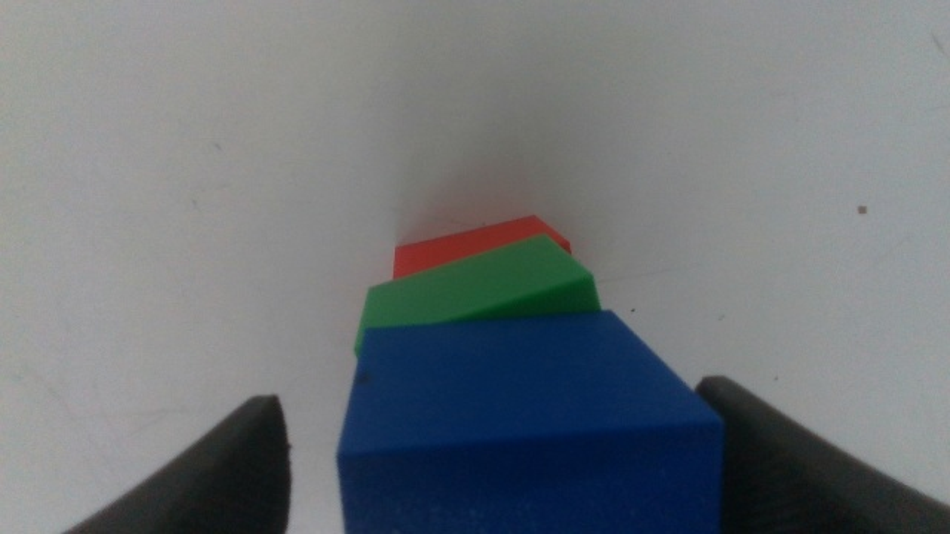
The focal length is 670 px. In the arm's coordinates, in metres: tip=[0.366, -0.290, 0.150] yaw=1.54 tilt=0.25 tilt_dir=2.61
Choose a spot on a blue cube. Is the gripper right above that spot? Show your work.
Blue cube: at (518, 416)
Spot straight below the gripper: (503, 431)
Error right in the image ≈ 0.001 m
Error up in the image ≈ 0.007 m
Image right, in the arm's axes = (cos(yaw), sin(yaw)) = (cos(1.54), sin(1.54)) = (0.031, 1.000)
Image up, in the arm's axes = (-sin(yaw), cos(yaw)) = (-1.000, 0.031)
Move = error right * image right + error up * image up = 0.001 * (0.031, 1.000) + 0.007 * (-1.000, 0.031) = (-0.007, 0.001) m
Goal = tip + move = (0.366, -0.290) + (-0.007, 0.001) = (0.359, -0.289) m
Length of the move = sqrt((-0.007)^2 + 0.001^2) = 0.007 m
Lined up (within 0.02 m)? 0.007 < 0.02, so yes
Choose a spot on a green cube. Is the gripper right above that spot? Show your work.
Green cube: at (468, 297)
Spot straight below the gripper: (503, 431)
Error right in the image ≈ 0.000 m
Error up in the image ≈ 0.015 m
Image right, in the arm's axes = (cos(yaw), sin(yaw)) = (cos(1.54), sin(1.54)) = (0.031, 1.000)
Image up, in the arm's axes = (-sin(yaw), cos(yaw)) = (-1.000, 0.031)
Move = error right * image right + error up * image up = 0.000 * (0.031, 1.000) + 0.015 * (-1.000, 0.031) = (-0.015, 0.000) m
Goal = tip + move = (0.366, -0.290) + (-0.015, 0.000) = (0.351, -0.290) m
Length of the move = sqrt((-0.015)^2 + 0.000^2) = 0.015 m
Lined up (within 0.02 m)? 0.015 < 0.02, so yes
